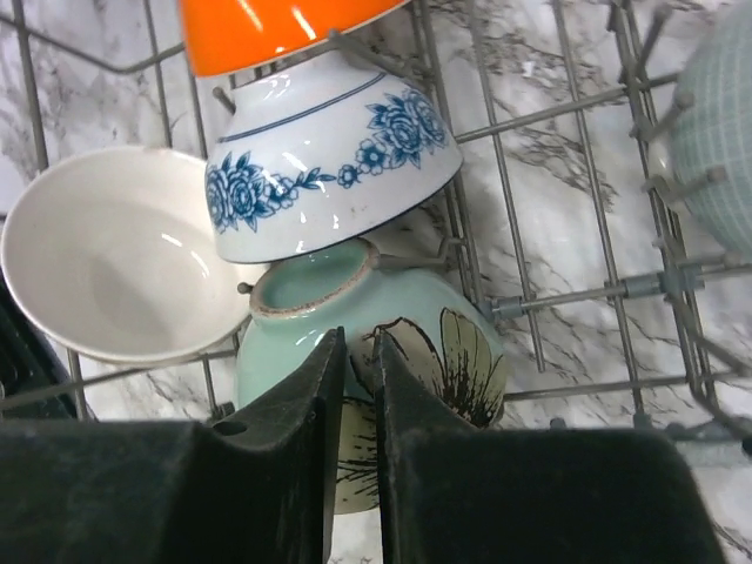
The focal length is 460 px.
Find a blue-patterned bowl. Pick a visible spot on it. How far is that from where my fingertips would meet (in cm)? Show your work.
Where the fingertips would meet: at (361, 345), depth ≈ 14.9 cm
Blue-patterned bowl: at (333, 147), depth ≈ 16.5 cm
Forward = object depth − fingertip depth = 16.5 − 14.9 = 1.6 cm
Right of the fingertips ≈ -1.1 cm
Down from the fingertips ≈ -6.9 cm
Total distance = √(forward² + right² + down²) = √(1.6² + (-1.1)² + (-6.9)²) = 7.2 cm
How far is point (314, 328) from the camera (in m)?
0.163
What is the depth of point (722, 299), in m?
0.226
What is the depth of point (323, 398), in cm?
9.8
